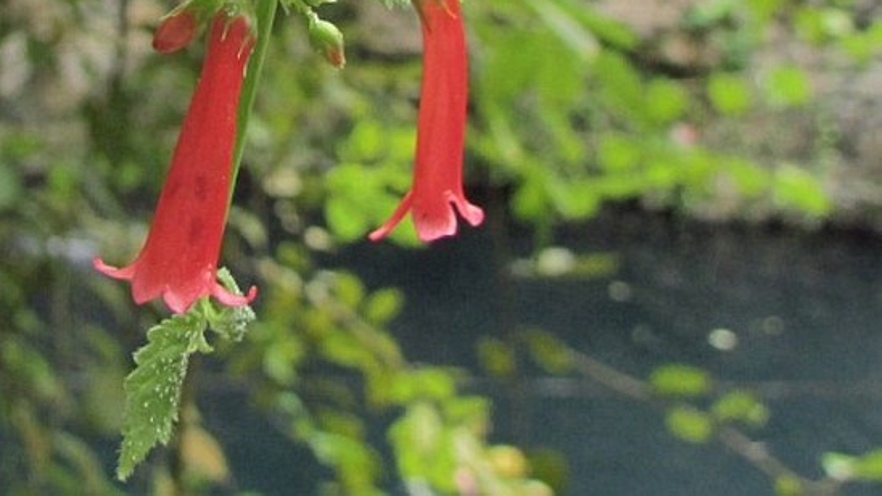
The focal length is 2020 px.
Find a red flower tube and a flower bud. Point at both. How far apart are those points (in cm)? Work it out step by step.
Red flower tube: pixel (197, 184), depth ≈ 17.4 cm
Flower bud: pixel (187, 20), depth ≈ 17.0 cm
Gap in the image plane ≈ 1.4 cm
Depth gap = 17.4 − 17.0 = 0.4 cm
Distance = √(gap in the image plane² + depth gap²) = √(1.4² + 0.4²) = 1.5 cm
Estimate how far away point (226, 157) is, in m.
0.173
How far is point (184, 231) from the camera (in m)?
0.173
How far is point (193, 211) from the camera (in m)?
0.174
